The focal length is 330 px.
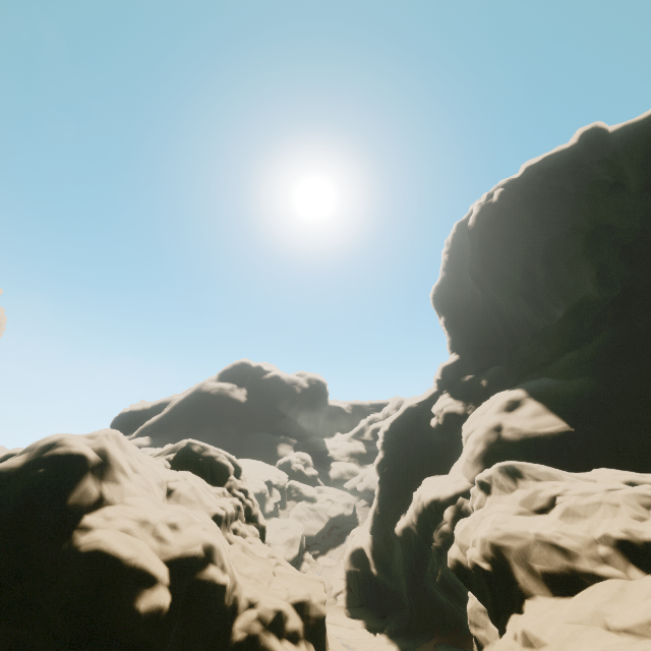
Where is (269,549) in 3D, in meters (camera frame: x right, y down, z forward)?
(-2.32, 9.21, 13.37)

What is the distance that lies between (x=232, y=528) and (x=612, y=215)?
39.0 metres

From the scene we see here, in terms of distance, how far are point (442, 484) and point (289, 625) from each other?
19.1 m

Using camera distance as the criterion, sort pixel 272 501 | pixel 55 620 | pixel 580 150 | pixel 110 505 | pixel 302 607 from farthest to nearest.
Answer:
pixel 272 501
pixel 580 150
pixel 302 607
pixel 110 505
pixel 55 620

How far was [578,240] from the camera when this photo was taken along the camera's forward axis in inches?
1209

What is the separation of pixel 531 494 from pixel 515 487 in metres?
0.89

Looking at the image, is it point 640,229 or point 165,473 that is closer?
point 165,473

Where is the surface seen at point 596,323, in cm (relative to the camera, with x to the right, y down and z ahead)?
(2432, -14, 2920)

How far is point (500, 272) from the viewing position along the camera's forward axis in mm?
35438

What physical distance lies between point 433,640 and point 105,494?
28.7m

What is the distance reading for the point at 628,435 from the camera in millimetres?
18609

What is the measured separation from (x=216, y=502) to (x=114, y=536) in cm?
588

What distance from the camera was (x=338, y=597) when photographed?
3384 cm

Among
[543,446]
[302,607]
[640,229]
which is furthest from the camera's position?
[640,229]

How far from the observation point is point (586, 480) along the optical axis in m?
13.0

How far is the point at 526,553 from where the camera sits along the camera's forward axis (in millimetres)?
10859

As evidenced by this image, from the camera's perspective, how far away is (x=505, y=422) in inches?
937

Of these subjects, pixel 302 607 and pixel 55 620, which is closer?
pixel 55 620

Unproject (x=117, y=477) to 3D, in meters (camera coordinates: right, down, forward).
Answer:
(-5.71, 4.17, 8.93)

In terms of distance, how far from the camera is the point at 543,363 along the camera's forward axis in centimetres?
3119

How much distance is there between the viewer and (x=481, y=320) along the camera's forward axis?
38.1 metres

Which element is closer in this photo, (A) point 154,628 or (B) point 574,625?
(A) point 154,628

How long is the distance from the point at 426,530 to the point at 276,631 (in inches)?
800
